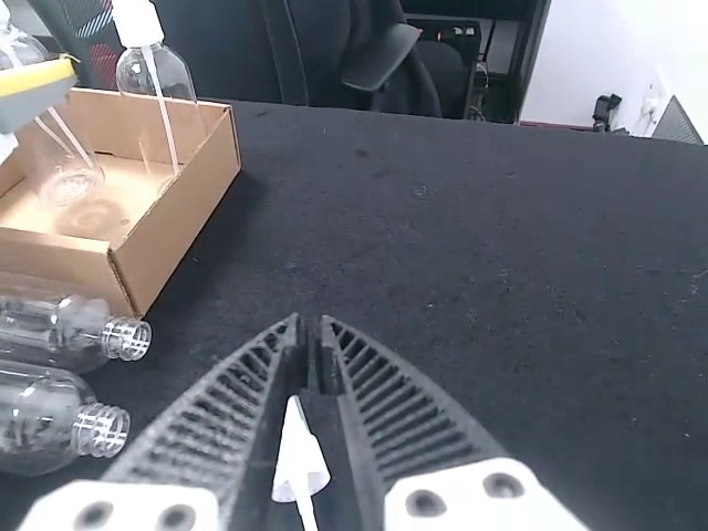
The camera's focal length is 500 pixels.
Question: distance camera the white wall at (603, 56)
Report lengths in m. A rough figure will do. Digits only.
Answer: 1.48

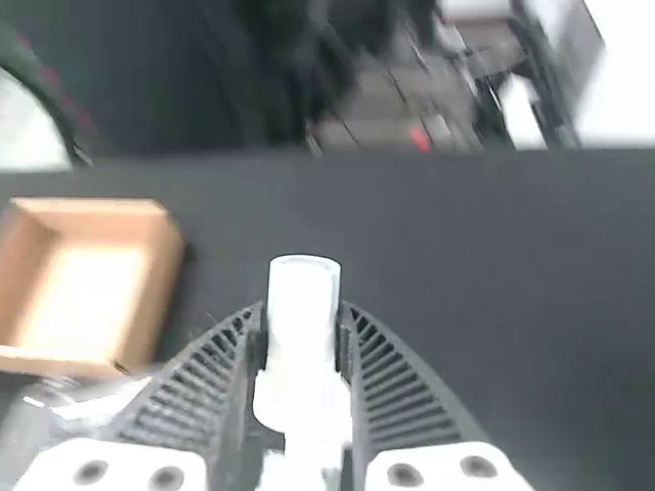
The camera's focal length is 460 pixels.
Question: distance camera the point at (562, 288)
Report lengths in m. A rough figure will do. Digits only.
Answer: 0.39

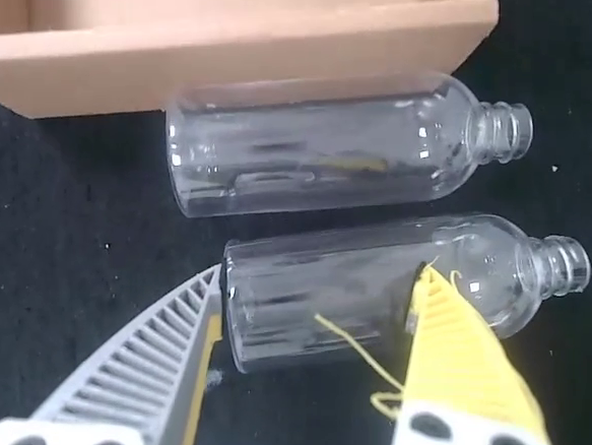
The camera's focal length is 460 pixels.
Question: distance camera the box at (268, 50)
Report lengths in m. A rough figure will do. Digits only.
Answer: 0.12

